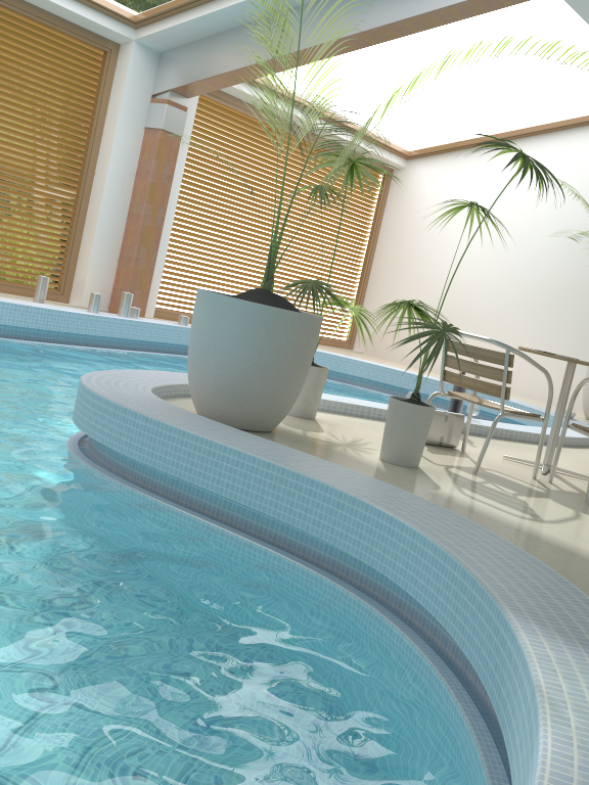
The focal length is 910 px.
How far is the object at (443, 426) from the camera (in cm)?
570.5
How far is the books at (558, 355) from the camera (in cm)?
568.4
